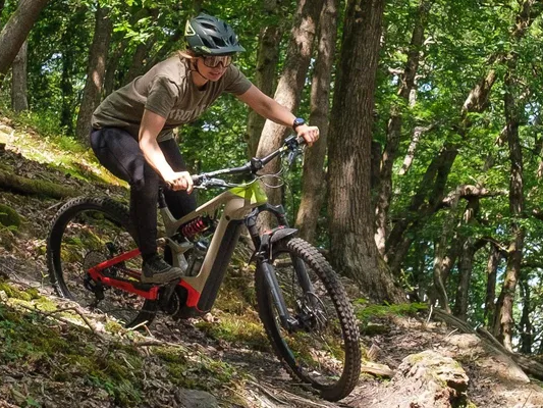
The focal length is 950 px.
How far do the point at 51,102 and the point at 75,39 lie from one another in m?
6.46

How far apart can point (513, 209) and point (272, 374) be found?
14.4m

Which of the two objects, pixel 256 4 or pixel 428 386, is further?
pixel 256 4

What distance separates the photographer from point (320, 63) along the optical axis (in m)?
11.4

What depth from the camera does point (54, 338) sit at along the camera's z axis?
523 centimetres

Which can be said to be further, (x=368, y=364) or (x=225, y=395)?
(x=368, y=364)

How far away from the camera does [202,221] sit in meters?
6.23

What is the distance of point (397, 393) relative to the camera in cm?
645

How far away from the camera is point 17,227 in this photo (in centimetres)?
794

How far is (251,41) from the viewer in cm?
1840

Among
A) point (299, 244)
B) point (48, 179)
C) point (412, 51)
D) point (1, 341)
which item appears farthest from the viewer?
point (412, 51)

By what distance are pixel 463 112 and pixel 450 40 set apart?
5.14 feet

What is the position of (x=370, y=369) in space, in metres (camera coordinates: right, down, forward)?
(0.76, 1.28, 7.26)

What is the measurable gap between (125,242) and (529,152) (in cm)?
1737

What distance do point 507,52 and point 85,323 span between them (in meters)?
12.6

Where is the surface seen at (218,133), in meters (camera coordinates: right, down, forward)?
(-1.40, -1.89, 25.40)

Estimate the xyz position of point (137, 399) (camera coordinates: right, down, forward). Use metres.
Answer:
(-0.70, 1.02, 5.02)

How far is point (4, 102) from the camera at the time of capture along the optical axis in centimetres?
1337

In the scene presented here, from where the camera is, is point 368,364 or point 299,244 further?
point 368,364

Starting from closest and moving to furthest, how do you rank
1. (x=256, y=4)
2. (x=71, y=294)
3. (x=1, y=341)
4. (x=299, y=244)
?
(x=1, y=341)
(x=299, y=244)
(x=71, y=294)
(x=256, y=4)

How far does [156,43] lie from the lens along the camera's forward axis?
2336 centimetres

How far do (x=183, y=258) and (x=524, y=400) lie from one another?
11.0ft

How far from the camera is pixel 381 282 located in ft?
33.7
